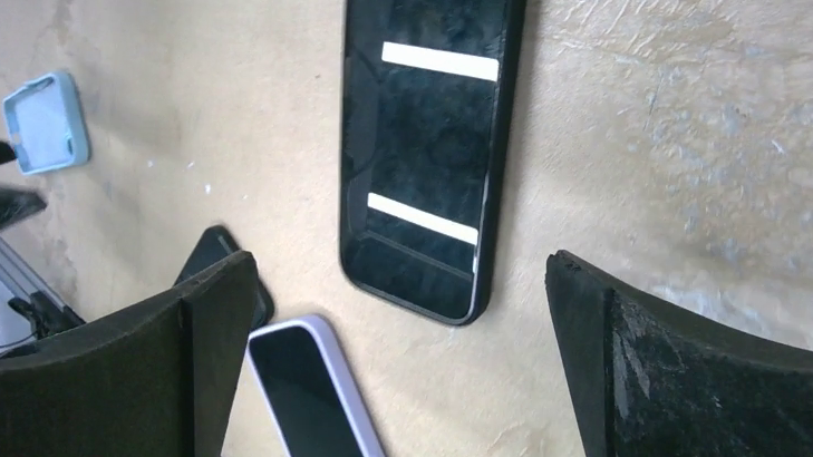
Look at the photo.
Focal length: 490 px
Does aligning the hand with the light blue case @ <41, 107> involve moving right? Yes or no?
No.

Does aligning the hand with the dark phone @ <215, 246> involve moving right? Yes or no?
No.

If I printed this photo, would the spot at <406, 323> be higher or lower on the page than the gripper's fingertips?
Lower.

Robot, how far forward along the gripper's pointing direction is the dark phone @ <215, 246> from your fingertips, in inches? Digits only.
3.6

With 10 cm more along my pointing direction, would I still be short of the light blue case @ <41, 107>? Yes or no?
Yes.

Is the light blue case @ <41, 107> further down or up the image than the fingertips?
Up.

